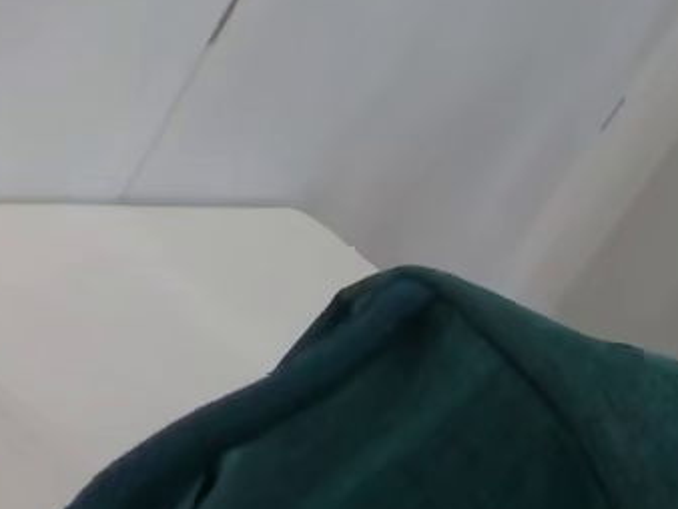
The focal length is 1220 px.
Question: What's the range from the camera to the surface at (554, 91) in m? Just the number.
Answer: 1.109

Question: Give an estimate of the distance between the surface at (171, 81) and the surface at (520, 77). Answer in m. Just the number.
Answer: 0.444

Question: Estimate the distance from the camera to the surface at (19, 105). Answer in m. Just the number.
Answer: 0.573

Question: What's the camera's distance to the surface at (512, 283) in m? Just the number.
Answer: 1.438

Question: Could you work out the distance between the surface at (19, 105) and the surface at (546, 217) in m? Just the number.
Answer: 0.871

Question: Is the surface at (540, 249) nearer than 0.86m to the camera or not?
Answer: no

